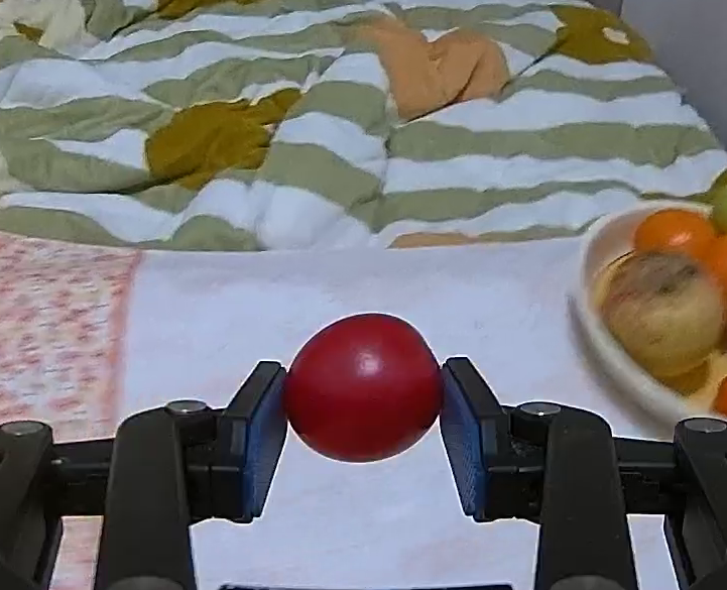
[request] Give the 3D distance separating the striped flowered quilt at 125,102 and the red fruit at 363,386.
[1] 82.4 centimeters
[2] 45.7 centimeters
[reply] 1
[request] Give the 3D distance separating the surface at 204,487 and the surface at 31,440.
[reply] 2.6 centimeters.
[request] Give the 3D distance separating the surface at 460,528 and the surface at 15,497.
[1] 14.2 centimeters
[2] 29.1 centimeters
[reply] 2
[request] Give the 3D distance separating the surface at 132,256 and the surface at 439,252.
[1] 12.8 centimeters
[2] 53.1 centimeters
[3] 20.6 centimeters
[4] 33.1 centimeters
[reply] 3
[request] Depth reading at the red fruit at 363,386?
[1] 21.8 centimeters
[2] 14.4 centimeters
[reply] 2
[request] depth of the surface at 460,528
[1] 106.3 centimeters
[2] 73.1 centimeters
[3] 50.3 centimeters
[4] 34.7 centimeters
[reply] 4
[request] the depth at the striped flowered quilt at 125,102?
[1] 168.3 centimeters
[2] 87.3 centimeters
[3] 45.3 centimeters
[reply] 2
